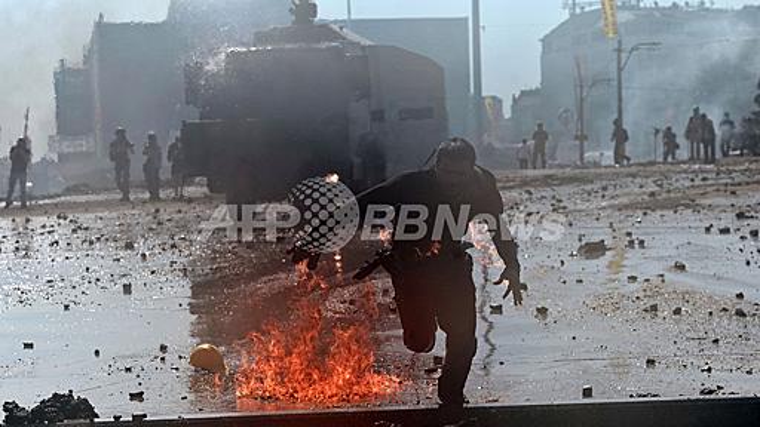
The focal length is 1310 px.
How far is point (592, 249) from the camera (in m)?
14.81
